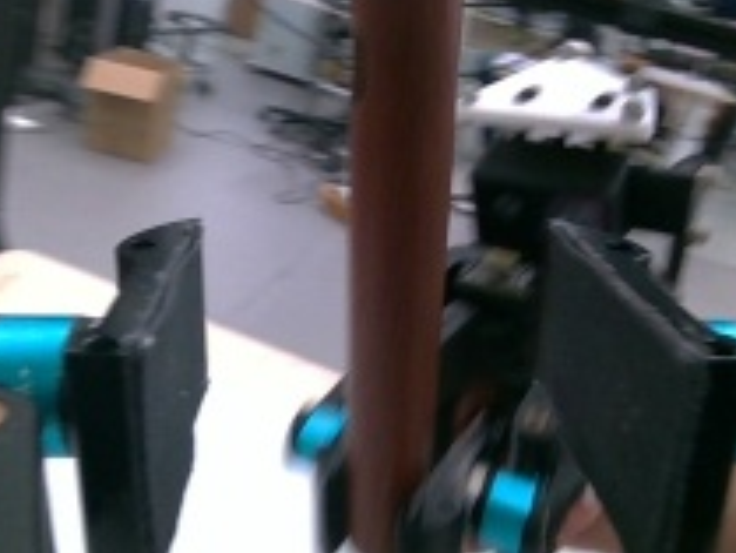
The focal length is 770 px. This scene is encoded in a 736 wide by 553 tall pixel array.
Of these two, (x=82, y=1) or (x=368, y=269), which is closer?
(x=368, y=269)

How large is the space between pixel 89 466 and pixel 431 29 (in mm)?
72

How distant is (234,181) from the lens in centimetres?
309.6

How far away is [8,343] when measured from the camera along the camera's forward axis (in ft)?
0.25

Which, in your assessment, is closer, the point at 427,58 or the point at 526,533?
the point at 427,58

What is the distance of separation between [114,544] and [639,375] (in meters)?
0.06

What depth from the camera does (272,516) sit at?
487 mm

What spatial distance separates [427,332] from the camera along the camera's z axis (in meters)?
0.13

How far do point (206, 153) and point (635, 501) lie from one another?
3365 millimetres

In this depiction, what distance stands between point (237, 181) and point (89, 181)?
0.64 metres

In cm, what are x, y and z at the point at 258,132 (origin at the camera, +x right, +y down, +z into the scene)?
(-56.0, -73.5, 383.3)

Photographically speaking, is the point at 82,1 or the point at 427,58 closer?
the point at 427,58

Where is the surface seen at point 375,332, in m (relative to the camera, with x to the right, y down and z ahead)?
(0.001, 0.009, 0.131)

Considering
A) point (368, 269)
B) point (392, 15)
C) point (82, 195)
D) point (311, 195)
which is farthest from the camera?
point (311, 195)

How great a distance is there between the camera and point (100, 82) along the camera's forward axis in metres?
2.77

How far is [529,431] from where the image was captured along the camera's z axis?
185 millimetres

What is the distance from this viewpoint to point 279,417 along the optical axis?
23.08 inches

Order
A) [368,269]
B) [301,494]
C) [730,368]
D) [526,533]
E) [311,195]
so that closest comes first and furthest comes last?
[730,368] < [368,269] < [526,533] < [301,494] < [311,195]

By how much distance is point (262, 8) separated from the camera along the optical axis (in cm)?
427.5

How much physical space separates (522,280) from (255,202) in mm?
2776

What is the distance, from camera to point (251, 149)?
3.59 m

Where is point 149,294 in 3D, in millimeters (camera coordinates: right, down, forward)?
(-24, 2, 82)

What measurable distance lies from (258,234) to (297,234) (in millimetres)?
163
